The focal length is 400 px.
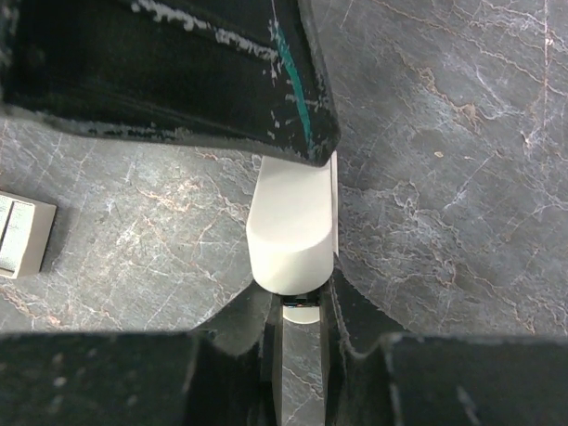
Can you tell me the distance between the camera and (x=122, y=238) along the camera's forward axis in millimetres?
168

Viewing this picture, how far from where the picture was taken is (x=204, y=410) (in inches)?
1.56

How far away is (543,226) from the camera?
0.522 feet

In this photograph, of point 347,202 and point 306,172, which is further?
point 347,202

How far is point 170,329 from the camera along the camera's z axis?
16.5cm

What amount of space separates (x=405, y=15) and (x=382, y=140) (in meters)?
0.06

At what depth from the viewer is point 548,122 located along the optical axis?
0.16 metres

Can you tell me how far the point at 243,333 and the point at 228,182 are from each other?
0.10 meters

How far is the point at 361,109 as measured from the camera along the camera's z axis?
0.17 meters

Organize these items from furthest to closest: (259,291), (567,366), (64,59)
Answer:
1. (259,291)
2. (64,59)
3. (567,366)

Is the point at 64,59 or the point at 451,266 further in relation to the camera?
the point at 451,266

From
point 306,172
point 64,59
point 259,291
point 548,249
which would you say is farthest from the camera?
point 548,249

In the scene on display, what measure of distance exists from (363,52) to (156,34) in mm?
116

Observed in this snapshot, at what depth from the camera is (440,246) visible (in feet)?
0.53

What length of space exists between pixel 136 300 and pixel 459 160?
145 millimetres

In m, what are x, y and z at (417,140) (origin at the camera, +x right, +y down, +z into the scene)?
(0.056, -0.030, 0.164)

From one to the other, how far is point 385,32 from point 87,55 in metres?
0.13

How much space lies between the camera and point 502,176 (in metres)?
0.16

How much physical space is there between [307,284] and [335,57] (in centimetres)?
10.3

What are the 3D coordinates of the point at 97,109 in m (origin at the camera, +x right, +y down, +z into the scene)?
(-0.032, -0.018, 0.072)

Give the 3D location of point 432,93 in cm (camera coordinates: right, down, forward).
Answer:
(6.3, -5.0, 16.4)

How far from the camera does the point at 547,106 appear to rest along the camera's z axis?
0.530 feet
